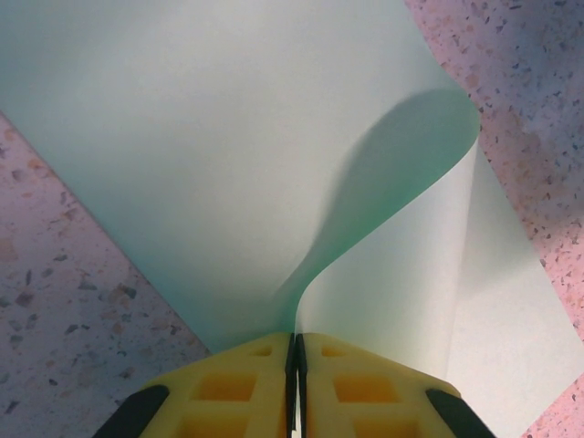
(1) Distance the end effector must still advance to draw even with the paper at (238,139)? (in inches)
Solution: around 0.7 inches
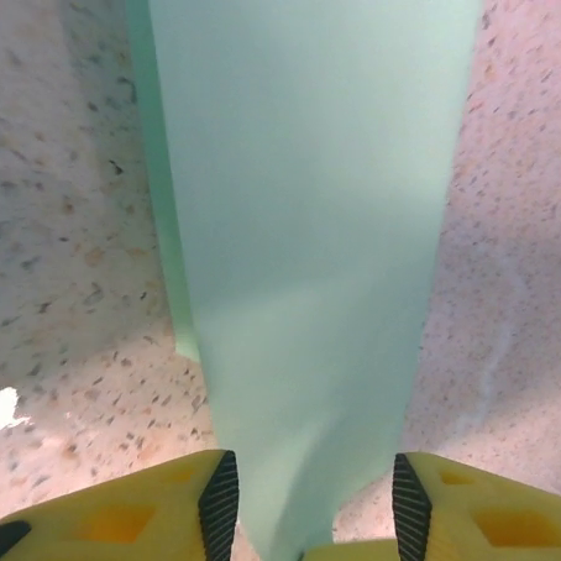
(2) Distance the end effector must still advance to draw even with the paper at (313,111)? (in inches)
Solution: around 2.5 inches
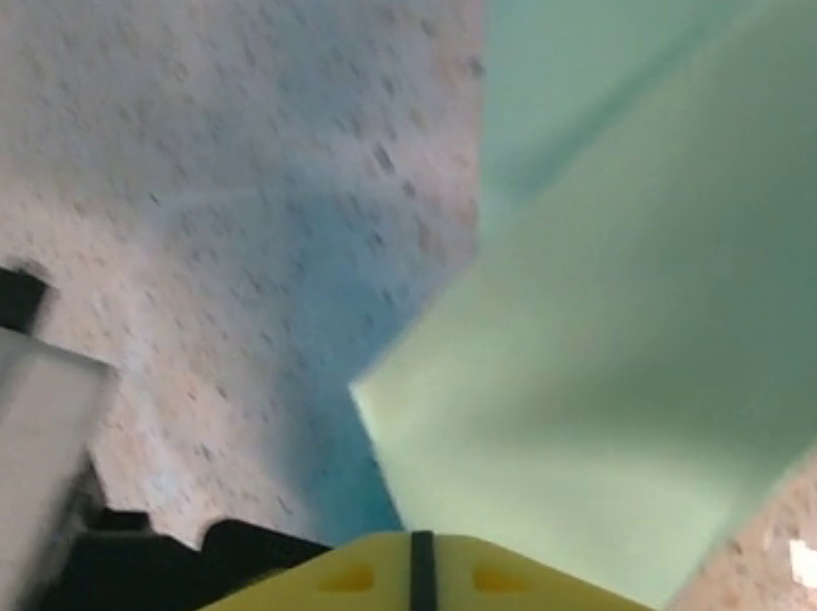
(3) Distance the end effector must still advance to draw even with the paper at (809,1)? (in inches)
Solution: around 0.8 inches
